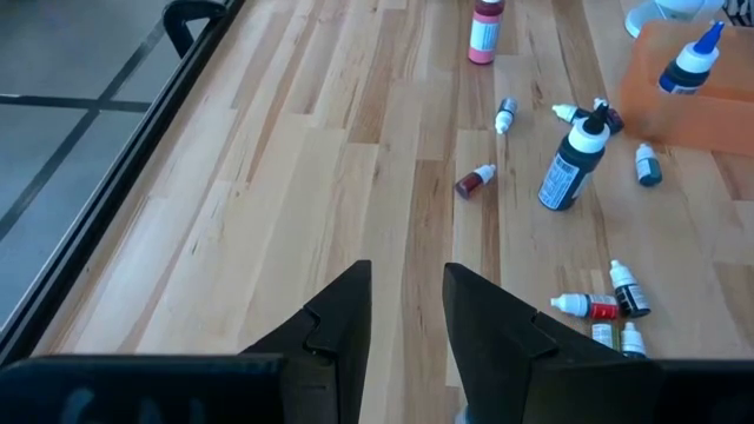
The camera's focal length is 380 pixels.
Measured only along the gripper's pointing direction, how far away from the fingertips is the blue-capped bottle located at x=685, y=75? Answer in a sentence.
Moving straight along its axis, the tool tip reaches the level of the blue-capped bottle located at x=685, y=75 after 0.275 meters.

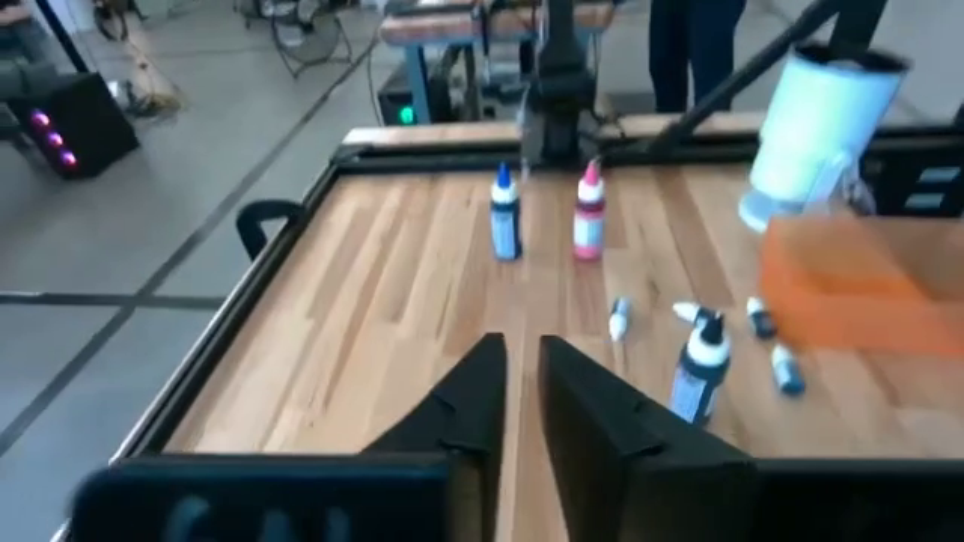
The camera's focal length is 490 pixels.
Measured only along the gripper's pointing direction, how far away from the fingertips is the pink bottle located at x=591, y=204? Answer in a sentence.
Moving straight along its axis, the tool tip reaches the level of the pink bottle located at x=591, y=204 after 0.429 meters.

